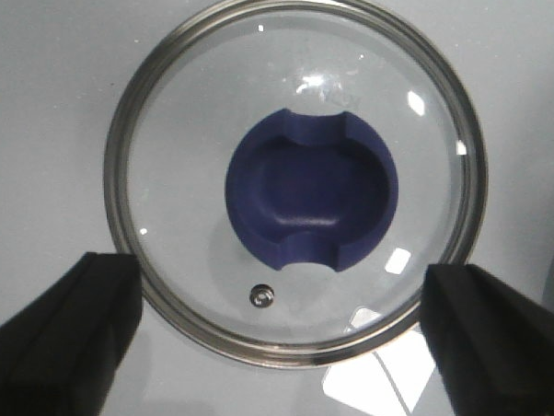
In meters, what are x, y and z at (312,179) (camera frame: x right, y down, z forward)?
(0.013, -0.010, 0.165)

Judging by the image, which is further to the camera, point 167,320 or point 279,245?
point 167,320

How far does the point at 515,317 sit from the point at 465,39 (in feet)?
0.557

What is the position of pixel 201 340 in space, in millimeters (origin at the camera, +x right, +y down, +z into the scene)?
(-35, 61, 214)

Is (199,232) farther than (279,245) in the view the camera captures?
Yes

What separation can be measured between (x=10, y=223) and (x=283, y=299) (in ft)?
0.434

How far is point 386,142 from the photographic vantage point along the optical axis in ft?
0.707

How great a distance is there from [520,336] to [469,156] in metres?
0.151

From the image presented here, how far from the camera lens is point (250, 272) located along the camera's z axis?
0.219 metres

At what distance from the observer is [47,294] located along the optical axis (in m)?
0.090

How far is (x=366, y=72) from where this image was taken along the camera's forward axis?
0.695 feet

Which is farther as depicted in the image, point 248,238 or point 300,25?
point 300,25

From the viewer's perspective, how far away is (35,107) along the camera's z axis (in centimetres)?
20.7

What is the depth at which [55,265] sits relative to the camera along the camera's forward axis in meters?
0.215

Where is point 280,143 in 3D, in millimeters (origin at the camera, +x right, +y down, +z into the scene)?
(1, -23, 158)

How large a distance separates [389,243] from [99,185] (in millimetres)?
140

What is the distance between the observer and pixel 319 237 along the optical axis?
164 mm

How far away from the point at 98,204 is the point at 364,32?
5.86 inches

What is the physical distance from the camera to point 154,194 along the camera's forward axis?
0.214 metres

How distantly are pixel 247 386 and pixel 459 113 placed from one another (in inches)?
6.54

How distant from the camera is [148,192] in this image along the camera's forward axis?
21.4 cm
